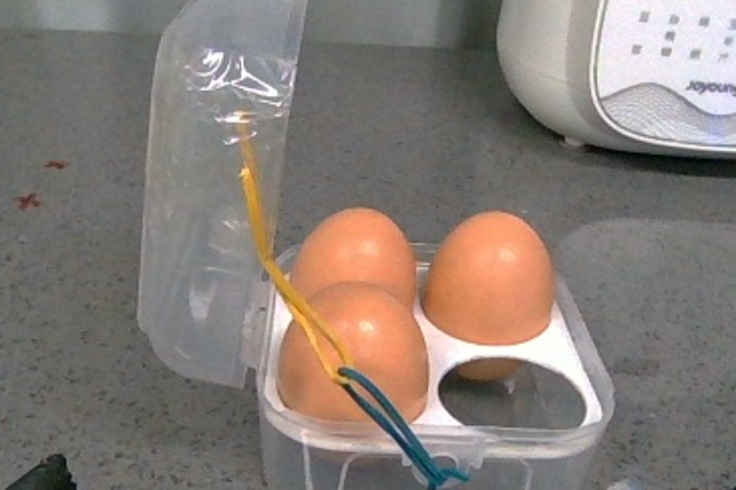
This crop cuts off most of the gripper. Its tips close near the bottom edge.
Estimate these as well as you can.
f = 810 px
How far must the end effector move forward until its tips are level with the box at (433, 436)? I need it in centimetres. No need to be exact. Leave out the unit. 9
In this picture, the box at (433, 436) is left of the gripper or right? right
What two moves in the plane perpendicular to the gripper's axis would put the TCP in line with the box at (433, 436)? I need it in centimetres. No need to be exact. right by 2, down by 6
